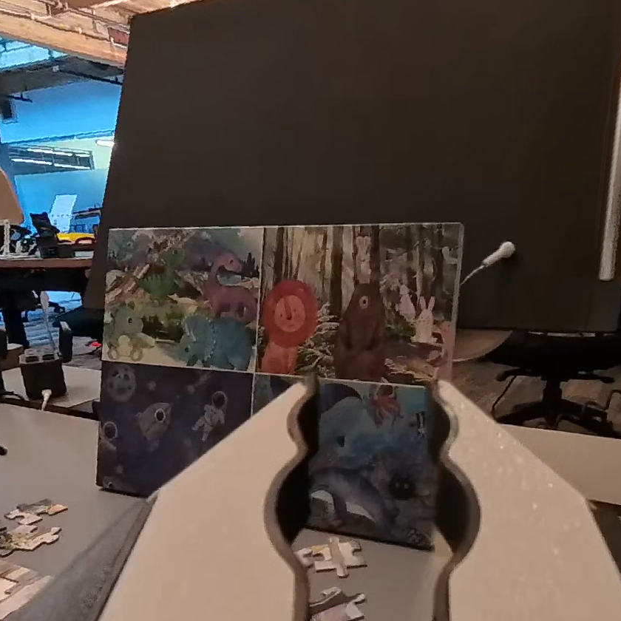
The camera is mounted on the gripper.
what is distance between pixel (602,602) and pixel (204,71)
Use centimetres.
58.7 cm.
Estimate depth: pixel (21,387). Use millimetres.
891 mm.
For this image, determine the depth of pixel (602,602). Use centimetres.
6.7 cm.
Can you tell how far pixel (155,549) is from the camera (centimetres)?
8.2 cm.
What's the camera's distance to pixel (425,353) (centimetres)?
40.2 cm.
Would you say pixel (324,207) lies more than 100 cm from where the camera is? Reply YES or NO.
NO.
